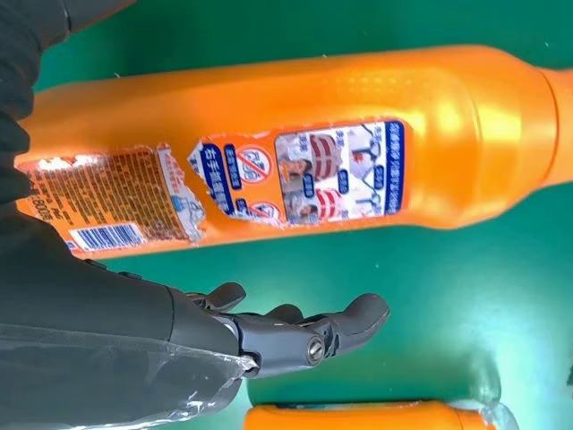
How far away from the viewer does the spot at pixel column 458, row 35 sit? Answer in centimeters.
20.5 centimeters
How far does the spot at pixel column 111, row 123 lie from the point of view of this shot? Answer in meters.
0.161 meters
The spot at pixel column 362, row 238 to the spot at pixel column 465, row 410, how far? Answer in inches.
11.1 inches
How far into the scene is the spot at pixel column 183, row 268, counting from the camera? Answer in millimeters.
315 millimeters
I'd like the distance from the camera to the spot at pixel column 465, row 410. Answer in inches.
16.7 inches
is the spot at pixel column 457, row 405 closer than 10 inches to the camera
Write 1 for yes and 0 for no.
0
